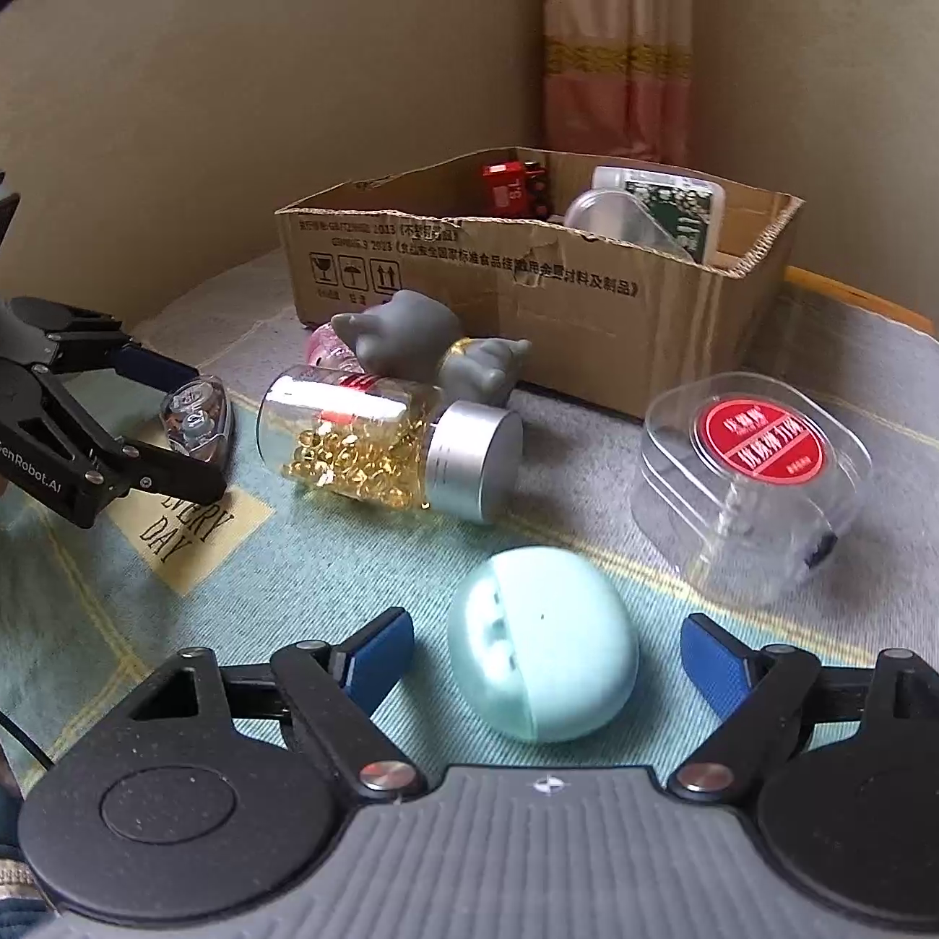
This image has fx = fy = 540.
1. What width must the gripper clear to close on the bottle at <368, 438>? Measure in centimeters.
~4.3cm
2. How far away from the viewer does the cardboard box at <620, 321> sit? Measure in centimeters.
~19.8cm
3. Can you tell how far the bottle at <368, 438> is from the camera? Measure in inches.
~6.7in
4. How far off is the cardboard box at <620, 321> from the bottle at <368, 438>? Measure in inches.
~4.1in
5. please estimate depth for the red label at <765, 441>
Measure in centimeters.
~16.6cm
